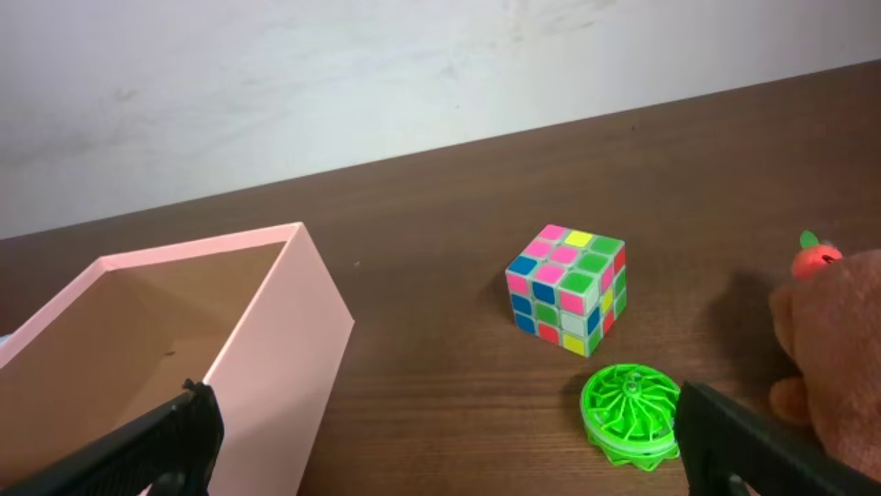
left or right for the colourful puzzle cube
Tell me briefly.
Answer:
The colourful puzzle cube lies to the gripper's right.
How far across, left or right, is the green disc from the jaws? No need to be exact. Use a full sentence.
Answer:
The horizontal offset in the image from the tool tip to the green disc is 10 cm right.
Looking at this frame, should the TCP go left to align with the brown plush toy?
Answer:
no
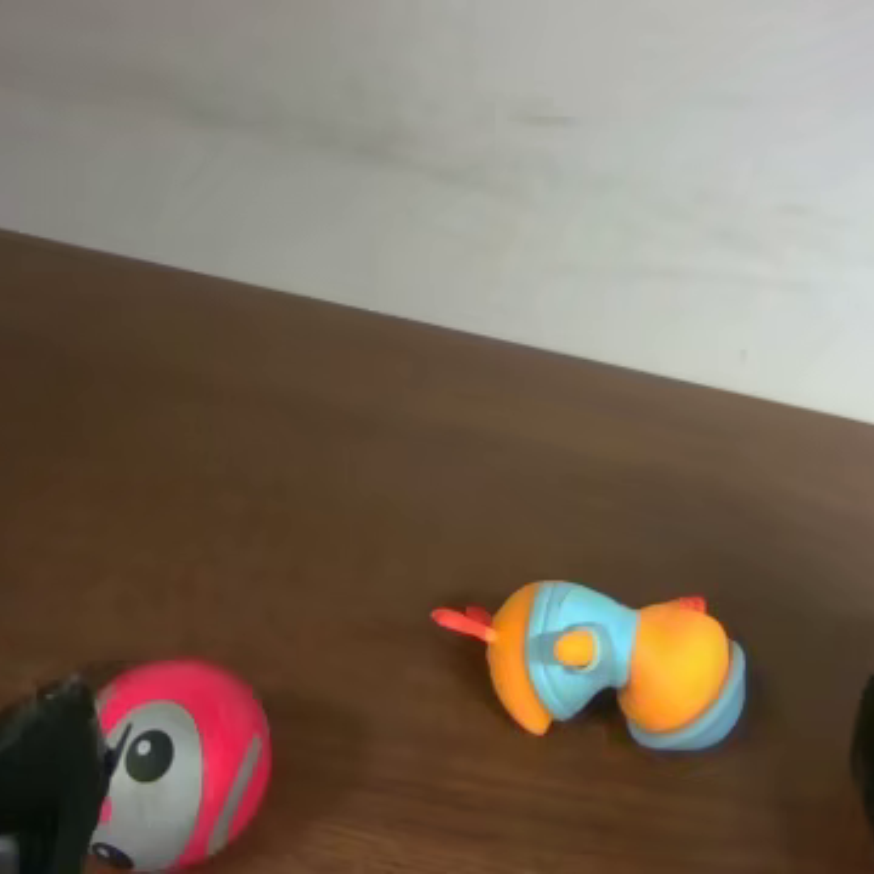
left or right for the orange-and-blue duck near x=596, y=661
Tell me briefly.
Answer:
The orange-and-blue duck near x=596, y=661 lies to the gripper's right.
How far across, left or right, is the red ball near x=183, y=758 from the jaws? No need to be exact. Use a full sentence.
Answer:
The horizontal offset in the image from the tool tip to the red ball near x=183, y=758 is 8 cm left.
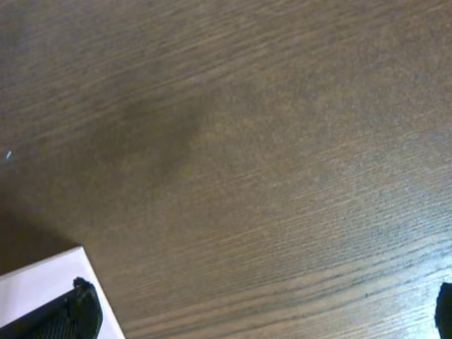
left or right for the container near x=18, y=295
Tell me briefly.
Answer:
The container near x=18, y=295 lies to the gripper's left.
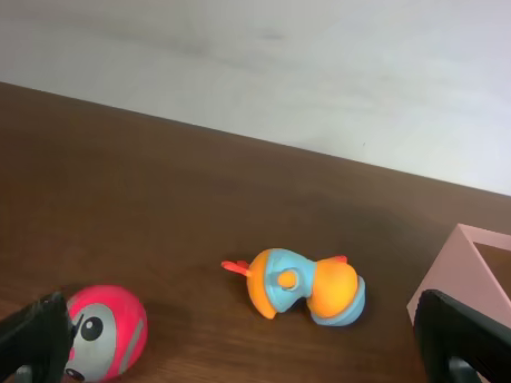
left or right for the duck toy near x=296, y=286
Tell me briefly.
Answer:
The duck toy near x=296, y=286 lies to the gripper's right.
